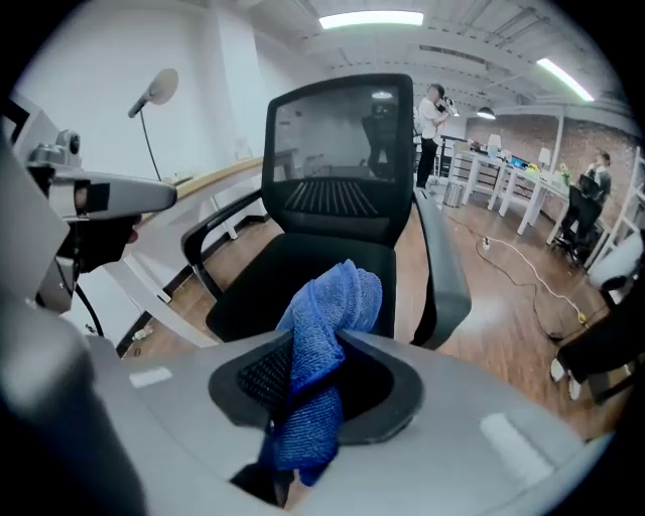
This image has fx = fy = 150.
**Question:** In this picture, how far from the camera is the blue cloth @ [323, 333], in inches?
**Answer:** 3.7 inches

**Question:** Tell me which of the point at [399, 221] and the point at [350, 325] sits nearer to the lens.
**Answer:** the point at [350, 325]

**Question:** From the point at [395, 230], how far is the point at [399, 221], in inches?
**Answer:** 1.4 inches

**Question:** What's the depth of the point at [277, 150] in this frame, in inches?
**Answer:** 17.6 inches

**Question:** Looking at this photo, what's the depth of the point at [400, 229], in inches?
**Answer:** 15.8 inches

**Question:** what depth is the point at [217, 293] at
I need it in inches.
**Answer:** 16.2 inches

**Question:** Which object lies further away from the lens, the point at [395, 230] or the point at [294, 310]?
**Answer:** the point at [395, 230]

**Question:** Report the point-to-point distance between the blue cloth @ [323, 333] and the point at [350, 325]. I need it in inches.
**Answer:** 0.9 inches

